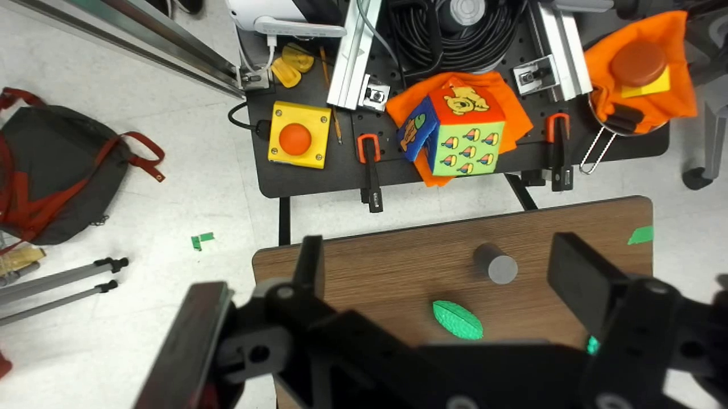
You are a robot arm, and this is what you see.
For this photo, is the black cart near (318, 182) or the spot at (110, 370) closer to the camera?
The black cart near (318, 182).
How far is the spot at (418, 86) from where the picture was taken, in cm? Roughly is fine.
56 centimeters.
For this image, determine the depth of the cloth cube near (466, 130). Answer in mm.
484 millimeters.
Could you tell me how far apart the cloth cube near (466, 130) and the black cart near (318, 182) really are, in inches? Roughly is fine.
9 inches.
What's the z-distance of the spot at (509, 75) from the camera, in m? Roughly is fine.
0.58 meters.
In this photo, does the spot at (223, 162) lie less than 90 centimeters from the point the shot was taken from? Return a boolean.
False
